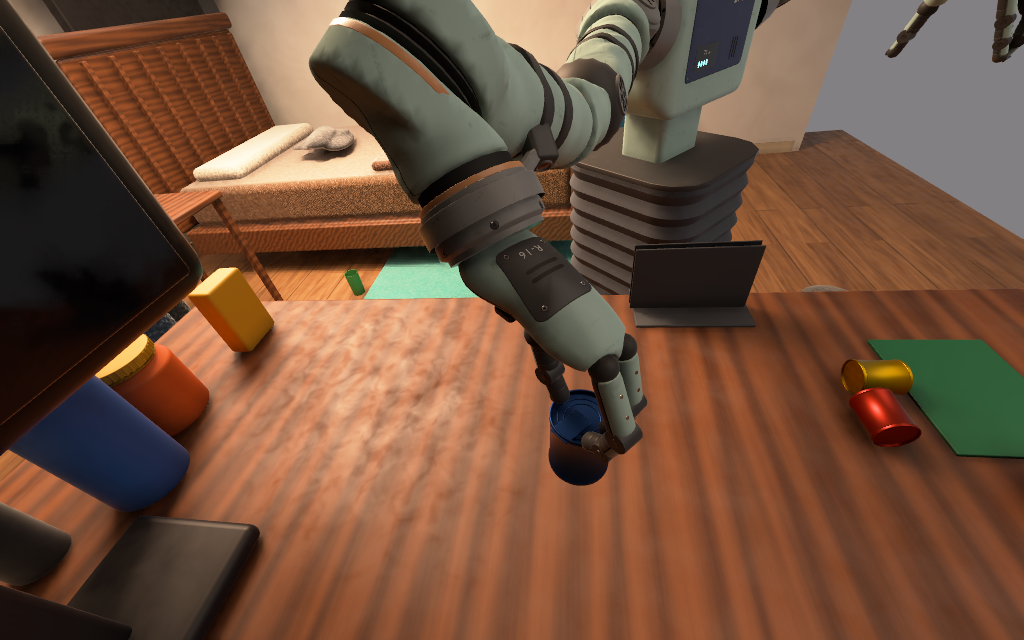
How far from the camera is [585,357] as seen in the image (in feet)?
0.593

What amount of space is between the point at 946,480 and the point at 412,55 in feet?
2.048

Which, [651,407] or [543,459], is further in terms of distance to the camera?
[651,407]

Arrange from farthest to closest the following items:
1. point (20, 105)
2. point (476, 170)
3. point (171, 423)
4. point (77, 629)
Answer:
point (171, 423) → point (77, 629) → point (20, 105) → point (476, 170)

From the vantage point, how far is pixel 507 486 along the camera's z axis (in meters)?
0.462

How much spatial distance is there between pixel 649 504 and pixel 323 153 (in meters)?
3.071

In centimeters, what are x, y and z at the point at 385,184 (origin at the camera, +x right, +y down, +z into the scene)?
(-74.1, -79.3, 230.0)

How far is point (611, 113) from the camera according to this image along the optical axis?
394 millimetres

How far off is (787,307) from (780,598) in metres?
0.437

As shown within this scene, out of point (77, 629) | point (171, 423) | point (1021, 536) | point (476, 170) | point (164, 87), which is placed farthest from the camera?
point (164, 87)

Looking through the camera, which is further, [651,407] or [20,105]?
[651,407]

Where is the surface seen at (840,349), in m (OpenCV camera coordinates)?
(0.467, 0.042, 0.558)

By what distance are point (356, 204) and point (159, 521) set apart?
2.238m

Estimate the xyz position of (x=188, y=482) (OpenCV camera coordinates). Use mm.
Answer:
(-423, 212, 513)

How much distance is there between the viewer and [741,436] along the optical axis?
477mm

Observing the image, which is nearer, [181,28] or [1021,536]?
[1021,536]

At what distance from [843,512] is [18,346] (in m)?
0.722

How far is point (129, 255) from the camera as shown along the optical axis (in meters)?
0.347

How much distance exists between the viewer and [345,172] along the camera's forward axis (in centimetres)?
239.9

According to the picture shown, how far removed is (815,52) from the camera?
9.661ft

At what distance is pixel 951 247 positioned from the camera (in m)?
2.198

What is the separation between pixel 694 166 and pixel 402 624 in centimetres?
90.2

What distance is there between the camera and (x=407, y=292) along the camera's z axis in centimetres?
241.0
